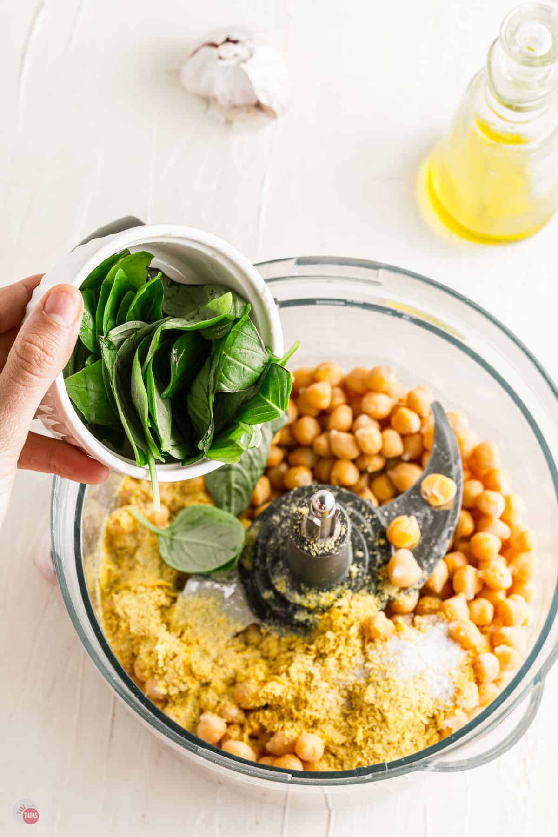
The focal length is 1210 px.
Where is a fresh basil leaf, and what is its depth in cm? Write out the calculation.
Location: (142, 396)
Edges: (144, 337), (151, 455)
Size in pixels = √((151 − 144)² + (455 − 337)²) = 118 px
Actual size ≈ 4.2 cm
Depth = focal length × actual size ÷ size in pixels = 1210 × 4.2 ÷ 118 = 43.1 cm
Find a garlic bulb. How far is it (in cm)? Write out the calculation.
Location: (237, 75)
Edges: (187, 58), (288, 91)
Size in pixels = √((288 − 187)² + (91 − 58)²) = 106 px
Actual size ≈ 5.5 cm
Depth = focal length × actual size ÷ size in pixels = 1210 × 5.5 ÷ 106 = 62.8 cm
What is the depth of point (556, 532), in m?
0.573
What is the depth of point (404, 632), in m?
0.532
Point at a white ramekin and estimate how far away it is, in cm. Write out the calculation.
Location: (180, 266)
Edges: (79, 447), (208, 234)
Size in pixels = √((208 − 79)² + (447 − 234)²) = 249 px
Actual size ≈ 9.3 cm
Depth = focal length × actual size ÷ size in pixels = 1210 × 9.3 ÷ 249 = 45.2 cm
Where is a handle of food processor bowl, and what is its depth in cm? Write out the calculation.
Location: (499, 747)
Edges: (429, 772), (543, 690)
Size in pixels = √((543 − 429)² + (772 − 690)²) = 140 px
Actual size ≈ 5.7 cm
Depth = focal length × actual size ÷ size in pixels = 1210 × 5.7 ÷ 140 = 49.3 cm
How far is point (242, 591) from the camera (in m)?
0.566
